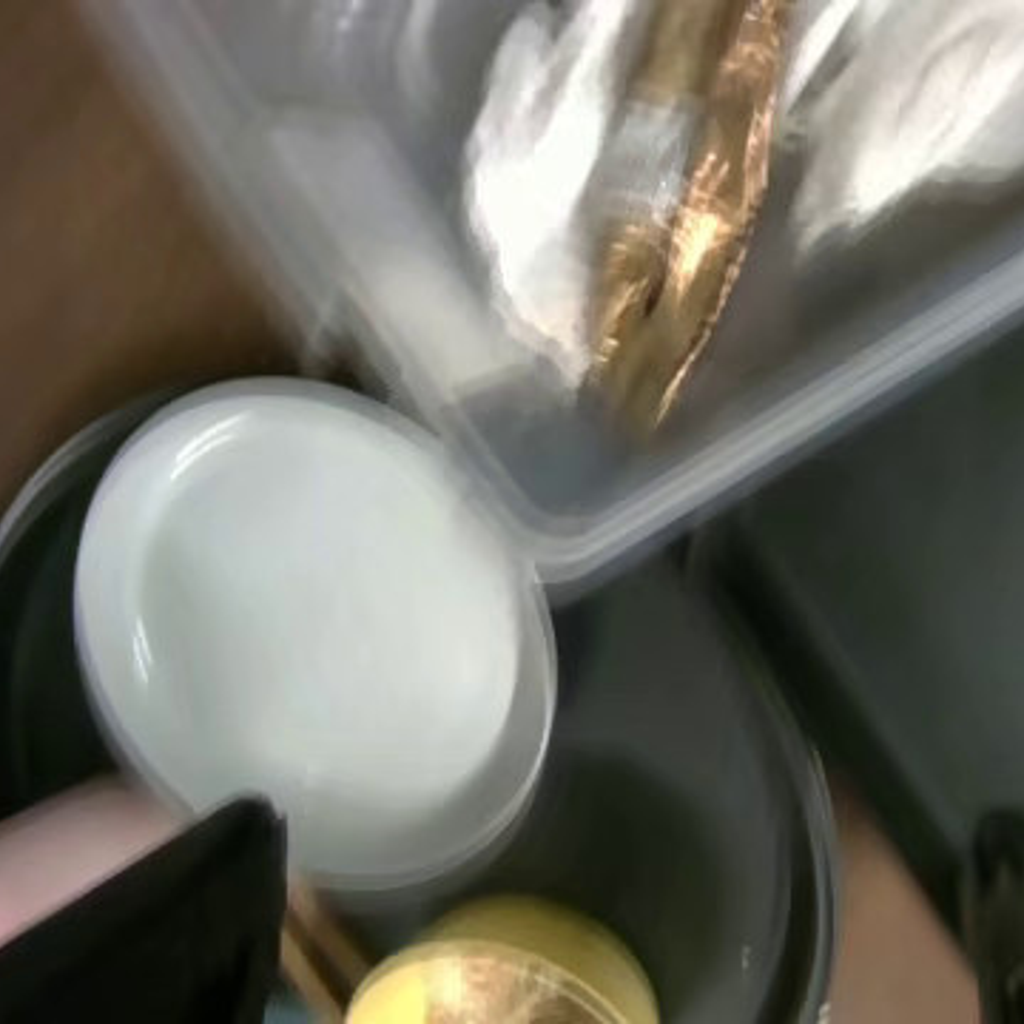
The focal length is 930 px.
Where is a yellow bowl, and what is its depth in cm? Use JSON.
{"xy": [516, 962], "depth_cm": 30.9}
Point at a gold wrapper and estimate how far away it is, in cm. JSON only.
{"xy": [672, 257], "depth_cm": 25.9}
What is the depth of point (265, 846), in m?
0.090
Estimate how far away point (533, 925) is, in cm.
33.1
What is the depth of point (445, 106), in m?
0.286
